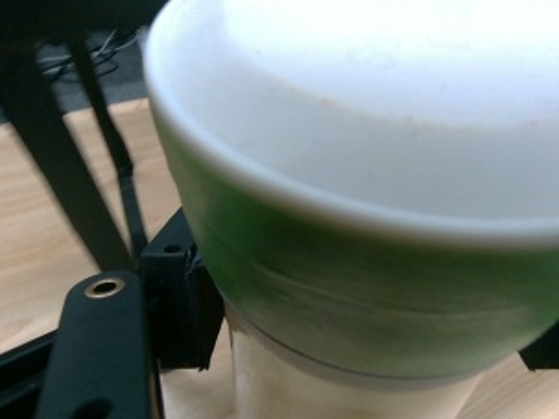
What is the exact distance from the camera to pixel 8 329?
26.1 cm

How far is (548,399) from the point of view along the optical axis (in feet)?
0.721

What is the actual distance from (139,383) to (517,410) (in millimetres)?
242

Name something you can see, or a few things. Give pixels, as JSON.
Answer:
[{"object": "white lid", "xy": [427, 172]}]

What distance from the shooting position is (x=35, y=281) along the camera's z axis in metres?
0.285

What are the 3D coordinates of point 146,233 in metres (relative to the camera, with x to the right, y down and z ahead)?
(-0.099, 0.018, 0.313)

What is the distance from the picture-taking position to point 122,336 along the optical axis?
6.4cm

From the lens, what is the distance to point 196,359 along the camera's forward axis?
8.3 centimetres

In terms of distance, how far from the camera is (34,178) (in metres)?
0.357

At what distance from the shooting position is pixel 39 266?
0.294m

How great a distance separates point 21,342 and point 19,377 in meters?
0.223

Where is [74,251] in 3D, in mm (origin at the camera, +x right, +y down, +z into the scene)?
(-146, 31, 303)

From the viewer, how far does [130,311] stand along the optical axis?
6.9cm
